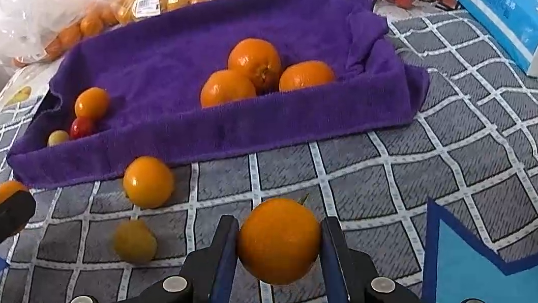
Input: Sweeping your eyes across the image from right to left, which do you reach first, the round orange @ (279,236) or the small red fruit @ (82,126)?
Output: the round orange
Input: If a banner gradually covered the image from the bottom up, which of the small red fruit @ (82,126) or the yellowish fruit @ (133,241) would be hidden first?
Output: the yellowish fruit
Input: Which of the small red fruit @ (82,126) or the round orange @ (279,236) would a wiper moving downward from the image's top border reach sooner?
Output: the small red fruit
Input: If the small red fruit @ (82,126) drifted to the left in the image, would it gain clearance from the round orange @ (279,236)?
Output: yes
